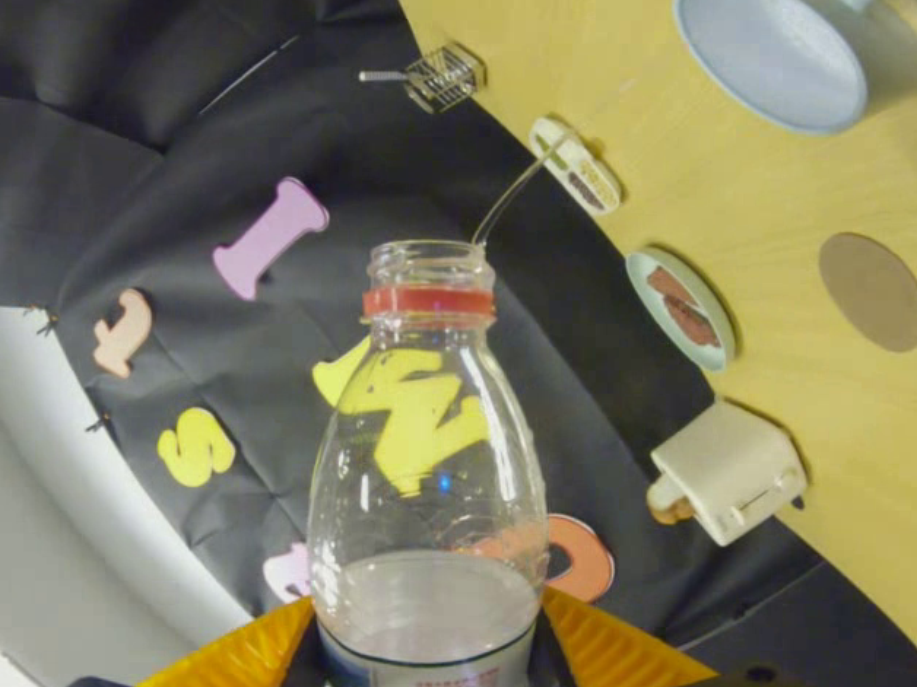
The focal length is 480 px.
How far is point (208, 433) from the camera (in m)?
1.137
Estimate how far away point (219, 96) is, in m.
0.819
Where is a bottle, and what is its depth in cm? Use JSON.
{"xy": [425, 525], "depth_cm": 9.6}
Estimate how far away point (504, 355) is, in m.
0.834
